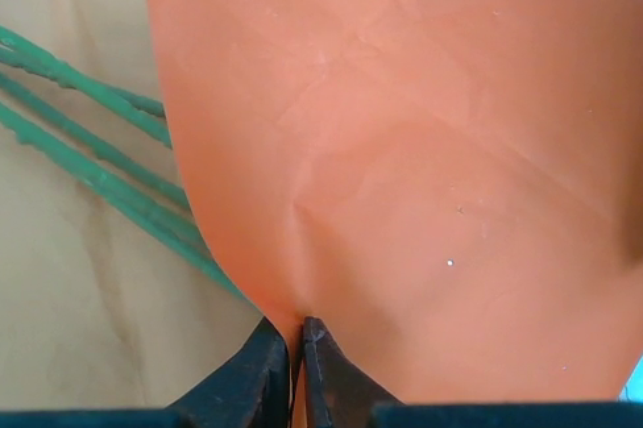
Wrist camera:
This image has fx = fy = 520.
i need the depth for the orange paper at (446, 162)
6.5 in
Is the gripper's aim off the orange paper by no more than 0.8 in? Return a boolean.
False
